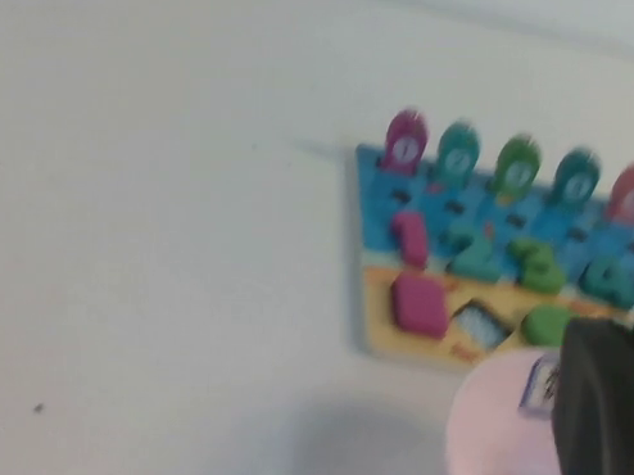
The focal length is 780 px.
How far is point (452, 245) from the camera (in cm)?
42.4
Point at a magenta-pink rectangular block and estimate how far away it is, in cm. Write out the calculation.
Position in the image: (420, 313)
Edges: (393, 298), (446, 310)
Size in pixels = √((446 - 393)² + (310 - 298)²) = 54 px
Physical size ≈ 2.5 cm
Depth = focal length × physical size / size in pixels = 780 × 2.5 / 54 = 36.1 cm
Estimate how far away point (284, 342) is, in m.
0.333
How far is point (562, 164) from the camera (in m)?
0.488
